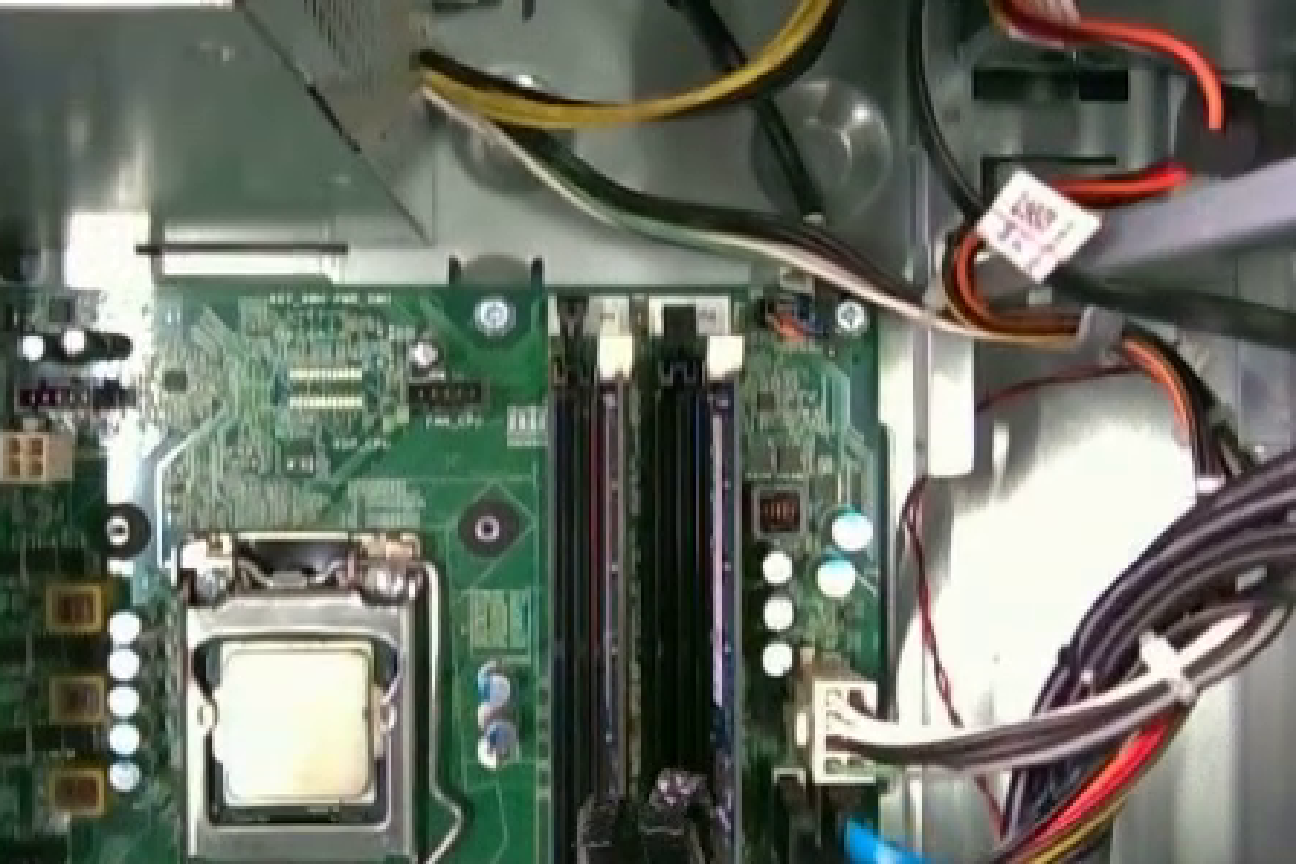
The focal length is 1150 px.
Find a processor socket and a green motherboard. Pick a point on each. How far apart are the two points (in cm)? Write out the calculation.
Processor socket: at (297, 714), depth ≈ 22.8 cm
Green motherboard: at (372, 416), depth ≈ 23.5 cm
Difference across the image ≈ 6.1 cm
Depth difference = 23.5 - 22.8 = 0.7 cm
Total distance = sqrt(difference across the image^2 + depth difference^2) = sqrt(6.1^2 + 0.7^2) = 6.1 cm
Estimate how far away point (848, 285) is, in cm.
22.6
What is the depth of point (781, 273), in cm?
23.6
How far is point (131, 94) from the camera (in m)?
0.121
